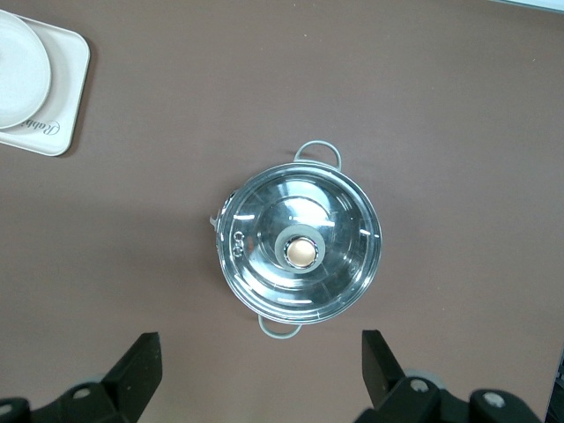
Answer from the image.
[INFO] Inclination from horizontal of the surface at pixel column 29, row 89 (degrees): 1
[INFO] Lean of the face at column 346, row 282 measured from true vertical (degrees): 24
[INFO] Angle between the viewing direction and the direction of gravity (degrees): 5
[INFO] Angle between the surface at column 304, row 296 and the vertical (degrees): 23
